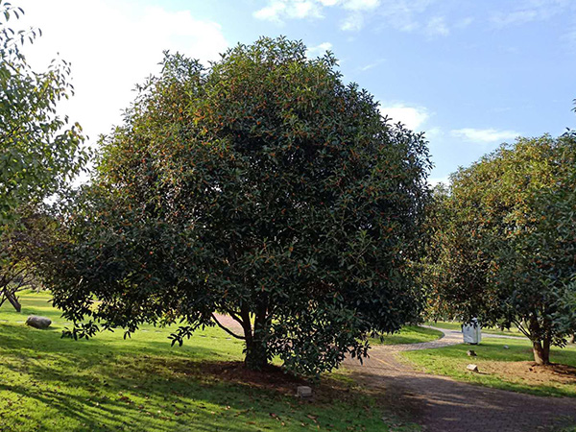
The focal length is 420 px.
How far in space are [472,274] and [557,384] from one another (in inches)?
235

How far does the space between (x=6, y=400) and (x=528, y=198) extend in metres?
19.0

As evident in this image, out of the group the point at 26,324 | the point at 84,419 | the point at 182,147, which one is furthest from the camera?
the point at 26,324

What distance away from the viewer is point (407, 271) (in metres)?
13.6

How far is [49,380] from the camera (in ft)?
43.6

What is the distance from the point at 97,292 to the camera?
13.3 meters

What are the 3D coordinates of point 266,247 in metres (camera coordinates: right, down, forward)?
(-0.62, 0.89, 11.99)

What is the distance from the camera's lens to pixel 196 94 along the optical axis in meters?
14.2

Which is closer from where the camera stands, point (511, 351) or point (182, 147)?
point (182, 147)

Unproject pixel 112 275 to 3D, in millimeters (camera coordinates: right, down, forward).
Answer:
(-4996, 1683, 11969)

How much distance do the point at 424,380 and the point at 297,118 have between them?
46.6ft

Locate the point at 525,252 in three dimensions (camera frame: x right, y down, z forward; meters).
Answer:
(9.46, 1.47, 16.72)

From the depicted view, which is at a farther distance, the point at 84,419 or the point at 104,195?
the point at 104,195

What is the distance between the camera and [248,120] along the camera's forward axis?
13.4m

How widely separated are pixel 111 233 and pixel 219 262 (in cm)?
311

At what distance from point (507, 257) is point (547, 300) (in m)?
3.15

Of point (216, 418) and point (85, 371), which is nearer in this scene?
point (216, 418)

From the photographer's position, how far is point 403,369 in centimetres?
2308

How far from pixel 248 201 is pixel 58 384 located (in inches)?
324

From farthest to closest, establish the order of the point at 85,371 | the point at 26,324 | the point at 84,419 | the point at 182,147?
the point at 26,324, the point at 85,371, the point at 182,147, the point at 84,419

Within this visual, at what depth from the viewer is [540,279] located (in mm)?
12328

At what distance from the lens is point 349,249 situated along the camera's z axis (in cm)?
1190

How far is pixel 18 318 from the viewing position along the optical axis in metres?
31.9
